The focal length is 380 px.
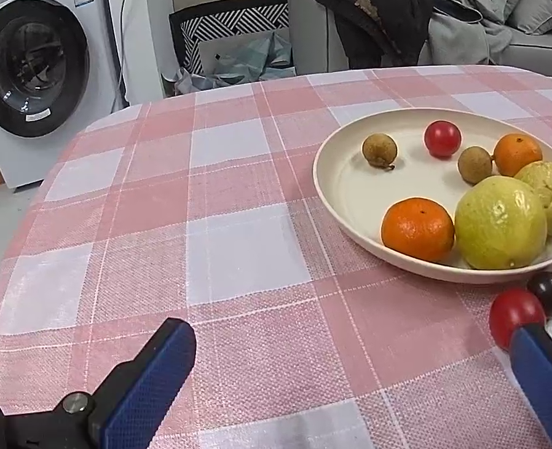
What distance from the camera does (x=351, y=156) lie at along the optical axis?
0.287 meters

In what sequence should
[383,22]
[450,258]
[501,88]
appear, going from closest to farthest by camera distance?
[450,258]
[501,88]
[383,22]

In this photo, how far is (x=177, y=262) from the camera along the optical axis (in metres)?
0.235

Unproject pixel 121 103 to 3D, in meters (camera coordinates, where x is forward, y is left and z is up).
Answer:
(1.178, 0.547, 0.402)

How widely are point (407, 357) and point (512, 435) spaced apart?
2.53 inches

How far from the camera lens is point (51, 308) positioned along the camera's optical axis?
21.5 centimetres

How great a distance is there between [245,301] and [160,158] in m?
0.195

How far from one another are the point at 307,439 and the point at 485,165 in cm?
21.3

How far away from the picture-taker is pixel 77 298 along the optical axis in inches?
8.67

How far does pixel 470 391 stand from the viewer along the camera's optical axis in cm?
14.4

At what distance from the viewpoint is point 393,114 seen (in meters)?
0.304

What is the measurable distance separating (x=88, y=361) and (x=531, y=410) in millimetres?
226

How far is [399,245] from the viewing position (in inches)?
7.41

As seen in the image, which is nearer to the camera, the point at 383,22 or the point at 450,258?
the point at 450,258

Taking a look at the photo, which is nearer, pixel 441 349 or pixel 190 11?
pixel 441 349

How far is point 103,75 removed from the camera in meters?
1.084

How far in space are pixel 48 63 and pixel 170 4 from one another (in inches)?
22.63

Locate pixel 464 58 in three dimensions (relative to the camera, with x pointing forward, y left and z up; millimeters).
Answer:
(959, -551, 509)

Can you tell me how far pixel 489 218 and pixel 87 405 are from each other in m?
0.178

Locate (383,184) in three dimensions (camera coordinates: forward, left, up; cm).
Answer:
(26.5, -7.8, 2.9)

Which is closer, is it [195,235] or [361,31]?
[195,235]

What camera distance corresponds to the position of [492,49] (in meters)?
0.958

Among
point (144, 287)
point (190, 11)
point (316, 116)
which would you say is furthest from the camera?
point (190, 11)
